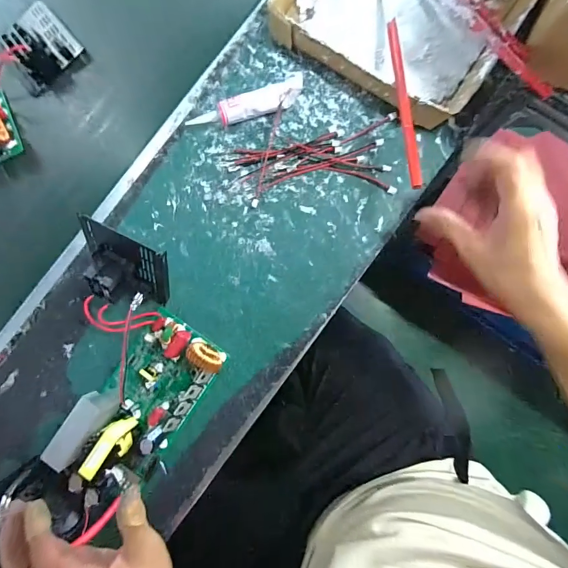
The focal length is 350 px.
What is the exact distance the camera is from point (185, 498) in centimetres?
38.1

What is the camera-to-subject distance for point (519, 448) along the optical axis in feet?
3.345

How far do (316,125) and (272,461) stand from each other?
18.40 inches

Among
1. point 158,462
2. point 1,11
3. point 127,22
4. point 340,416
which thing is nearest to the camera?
point 158,462

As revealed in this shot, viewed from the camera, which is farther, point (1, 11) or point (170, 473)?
point (1, 11)

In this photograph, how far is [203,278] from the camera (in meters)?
0.390

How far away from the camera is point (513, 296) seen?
312mm

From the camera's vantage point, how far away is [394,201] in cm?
38.9

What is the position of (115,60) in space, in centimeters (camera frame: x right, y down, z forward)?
(-66.4, -87.8, 131.9)

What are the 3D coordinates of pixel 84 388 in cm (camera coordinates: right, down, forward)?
(-22.2, 11.5, 38.8)

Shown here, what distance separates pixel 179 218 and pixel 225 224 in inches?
2.14

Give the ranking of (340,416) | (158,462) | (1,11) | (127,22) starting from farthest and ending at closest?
(127,22) → (1,11) → (340,416) → (158,462)

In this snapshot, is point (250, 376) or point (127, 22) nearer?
point (250, 376)

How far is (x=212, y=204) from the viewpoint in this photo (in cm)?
39.5

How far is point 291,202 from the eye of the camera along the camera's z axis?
392 mm

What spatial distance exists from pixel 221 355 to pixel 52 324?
202 mm

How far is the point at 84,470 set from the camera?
32.9 cm

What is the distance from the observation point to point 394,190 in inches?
15.25

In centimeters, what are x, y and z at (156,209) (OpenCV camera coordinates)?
(-14.8, -8.7, 39.8)

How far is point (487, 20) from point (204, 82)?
312 millimetres

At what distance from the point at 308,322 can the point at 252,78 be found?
0.290 m

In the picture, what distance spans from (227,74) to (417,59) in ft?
0.715

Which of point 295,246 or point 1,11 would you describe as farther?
point 1,11
